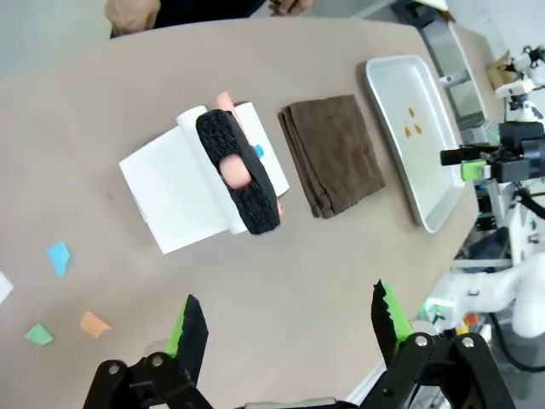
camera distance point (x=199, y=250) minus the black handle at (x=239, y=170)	14.4 cm
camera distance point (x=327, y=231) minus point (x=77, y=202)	18.4 cm
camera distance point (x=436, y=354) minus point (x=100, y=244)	-17.2 cm
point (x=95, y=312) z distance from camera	25.3 cm
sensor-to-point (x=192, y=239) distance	28.3 cm
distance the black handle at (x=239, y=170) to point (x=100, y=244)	17.8 cm
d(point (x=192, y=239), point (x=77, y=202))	12.0 cm
